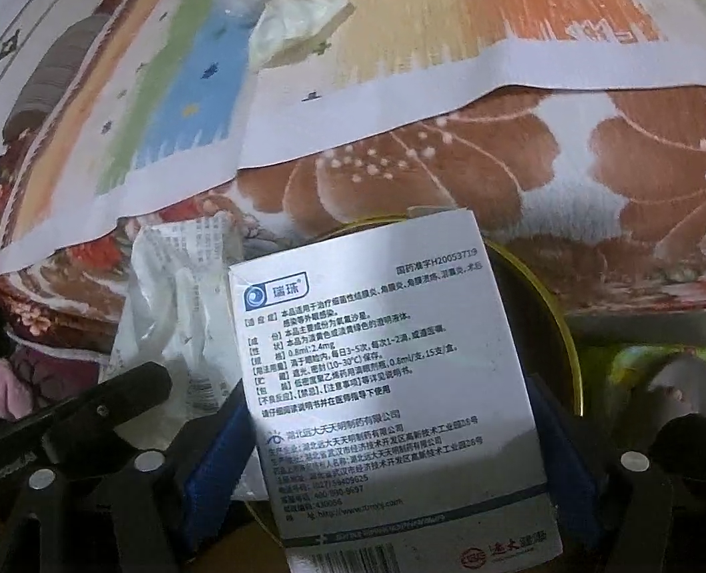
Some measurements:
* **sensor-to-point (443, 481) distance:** 8.8 centimeters
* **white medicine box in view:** Y
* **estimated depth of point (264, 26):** 26.9 centimeters
